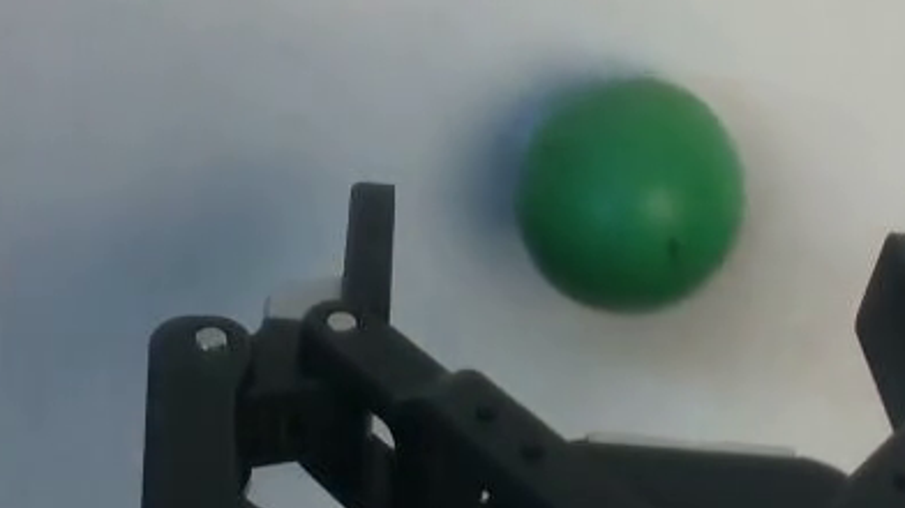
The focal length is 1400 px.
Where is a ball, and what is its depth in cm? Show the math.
Location: (629, 190)
Opposite edges: (629, 77), (629, 310)
Size in pixels = 310 - 77 = 233 px
Actual size ≈ 4.3 cm
Depth = focal length × actual size / size in pixels = 1400 × 4.3 / 233 = 25.8 cm
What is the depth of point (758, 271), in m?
0.30
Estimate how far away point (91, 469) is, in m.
0.34
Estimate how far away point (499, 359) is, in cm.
31.6
